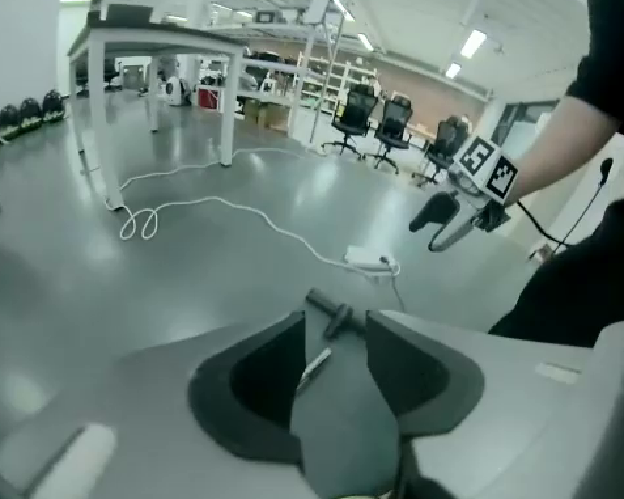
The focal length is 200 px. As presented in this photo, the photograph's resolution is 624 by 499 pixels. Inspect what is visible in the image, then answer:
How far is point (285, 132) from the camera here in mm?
2009

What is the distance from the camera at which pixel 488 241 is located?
1.19 metres

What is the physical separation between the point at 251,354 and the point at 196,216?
0.88m

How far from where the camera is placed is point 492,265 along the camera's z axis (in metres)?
0.98

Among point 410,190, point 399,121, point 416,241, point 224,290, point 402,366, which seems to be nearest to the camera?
point 402,366

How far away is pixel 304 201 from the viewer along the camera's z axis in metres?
1.06

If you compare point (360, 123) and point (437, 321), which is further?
point (360, 123)

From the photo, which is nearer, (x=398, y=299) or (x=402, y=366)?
(x=402, y=366)

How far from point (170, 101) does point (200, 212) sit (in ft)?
8.61

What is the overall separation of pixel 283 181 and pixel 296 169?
236 millimetres

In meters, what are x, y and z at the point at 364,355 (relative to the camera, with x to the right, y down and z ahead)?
(0.149, 0.323, 0.558)

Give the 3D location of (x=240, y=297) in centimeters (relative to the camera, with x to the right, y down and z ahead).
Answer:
(-22.3, 15.3, 61.0)

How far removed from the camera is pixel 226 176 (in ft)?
3.56

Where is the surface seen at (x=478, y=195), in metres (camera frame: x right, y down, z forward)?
(0.252, -0.075, 0.232)

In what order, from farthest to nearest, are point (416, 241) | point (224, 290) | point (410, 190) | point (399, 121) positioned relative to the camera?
point (399, 121) → point (410, 190) → point (416, 241) → point (224, 290)

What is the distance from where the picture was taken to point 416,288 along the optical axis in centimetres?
76.7

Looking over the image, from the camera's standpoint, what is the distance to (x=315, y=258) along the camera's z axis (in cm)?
78.9

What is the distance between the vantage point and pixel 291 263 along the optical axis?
0.75 meters

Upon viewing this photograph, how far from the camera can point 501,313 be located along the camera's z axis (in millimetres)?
724

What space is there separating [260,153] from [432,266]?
1418mm

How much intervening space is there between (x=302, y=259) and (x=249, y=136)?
1545mm

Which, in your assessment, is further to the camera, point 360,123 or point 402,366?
point 360,123

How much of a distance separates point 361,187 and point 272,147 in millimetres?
883
